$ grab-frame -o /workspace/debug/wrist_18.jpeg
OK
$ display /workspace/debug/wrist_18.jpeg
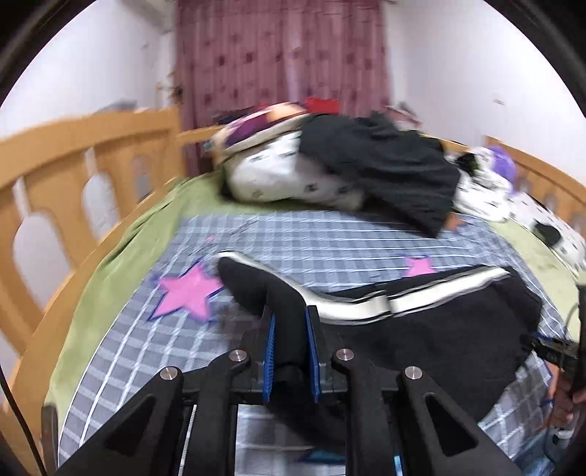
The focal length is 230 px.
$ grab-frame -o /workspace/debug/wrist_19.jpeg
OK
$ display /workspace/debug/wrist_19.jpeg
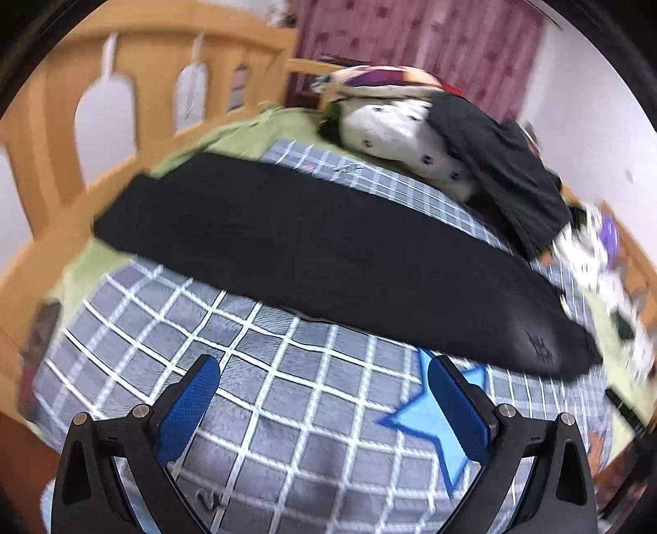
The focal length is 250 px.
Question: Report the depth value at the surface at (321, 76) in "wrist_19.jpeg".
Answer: 74.6 centimeters.

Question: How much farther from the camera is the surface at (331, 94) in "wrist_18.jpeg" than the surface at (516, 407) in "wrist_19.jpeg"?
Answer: 168.4 centimeters.

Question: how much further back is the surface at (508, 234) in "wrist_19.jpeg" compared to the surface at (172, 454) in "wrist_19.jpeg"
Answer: 46.6 centimeters.

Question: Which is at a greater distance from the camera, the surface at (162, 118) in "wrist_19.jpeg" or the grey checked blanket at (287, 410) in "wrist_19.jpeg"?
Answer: The surface at (162, 118) in "wrist_19.jpeg".

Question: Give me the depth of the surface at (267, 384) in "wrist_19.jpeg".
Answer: 19.9 centimeters.

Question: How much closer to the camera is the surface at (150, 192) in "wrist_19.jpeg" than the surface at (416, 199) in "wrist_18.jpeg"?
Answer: 20.3 centimeters.

